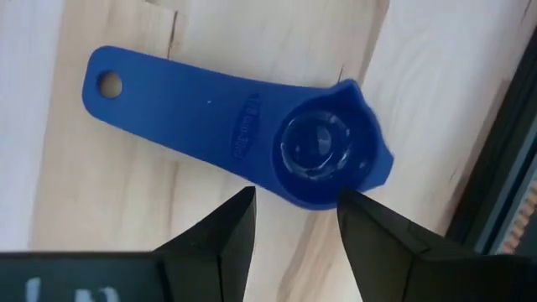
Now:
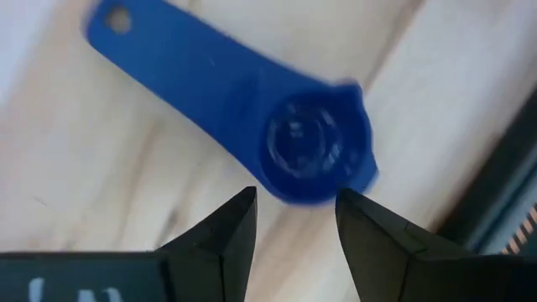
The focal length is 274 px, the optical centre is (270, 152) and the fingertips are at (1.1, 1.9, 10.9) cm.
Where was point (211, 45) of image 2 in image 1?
[202, 85]
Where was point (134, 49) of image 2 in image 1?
[133, 109]
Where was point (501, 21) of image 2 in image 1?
out of view
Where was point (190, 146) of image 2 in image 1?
[208, 179]
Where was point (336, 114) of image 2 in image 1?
[340, 115]
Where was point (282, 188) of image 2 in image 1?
[301, 196]
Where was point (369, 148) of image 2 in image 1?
[380, 140]
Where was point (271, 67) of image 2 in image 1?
[266, 88]
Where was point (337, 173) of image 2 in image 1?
[354, 171]
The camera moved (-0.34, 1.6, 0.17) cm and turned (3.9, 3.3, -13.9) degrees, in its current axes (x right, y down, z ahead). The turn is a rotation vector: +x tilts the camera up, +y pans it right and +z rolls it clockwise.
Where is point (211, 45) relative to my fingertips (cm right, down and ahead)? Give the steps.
Same point in image 1: (202, 85)
Lens distortion: small
Without the rotation = (202, 85) rotated by (-3.9, -3.3, 13.9) degrees = (202, 87)
Parallax in y = 87 - 45 = 42 px
Pixels from centre = 87 - 152 = -65 px
Depth = (focal length * move down - pixels from centre * move ahead) / parallax = (274 * 1.6 - (-65) * 0.17) / 42 = (438.4 - (-11.05)) / 42 = 449.45 / 42 = 10.7 cm
Right of the camera = (x - centre x) * depth / focal length = (211 - 270) * 10.7 / 274 = -2.3 cm
Down from the camera = (y - centre y) * depth / focal length = (45 - 152) * 10.7 / 274 = -4.2 cm
Offset = (right, down, depth) - fingertips = (-2.3, -4.2, 10.7) - (1.1, 1.9, 10.9) = (-3.4, -6.1, -0.2) cm
Between the fingers? no
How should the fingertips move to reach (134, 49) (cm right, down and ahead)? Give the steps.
Same point in image 1: (133, 109)
Lens distortion: small
Without the rotation = (133, 109) rotated by (-3.9, -3.3, 13.9) degrees = (127, 93)
Parallax in y = 93 - 49 = 44 px
Pixels from centre = 93 - 152 = -59 px
Depth = (focal length * move down - pixels from centre * move ahead) / parallax = (274 * 1.6 - (-59) * 0.17) / 44 = (438.4 - (-10.03)) / 44 = 448.43 / 44 = 10.2 cm
Right of the camera = (x - centre x) * depth / focal length = (134 - 270) * 10.2 / 274 = -5.1 cm
Down from the camera = (y - centre y) * depth / focal length = (49 - 152) * 10.2 / 274 = -3.8 cm
Offset = (right, down, depth) - fingertips = (-5.1, -3.8, 10.2) - (1.1, 1.9, 10.9) = (-6.2, -5.7, -0.7) cm
Between the fingers? no
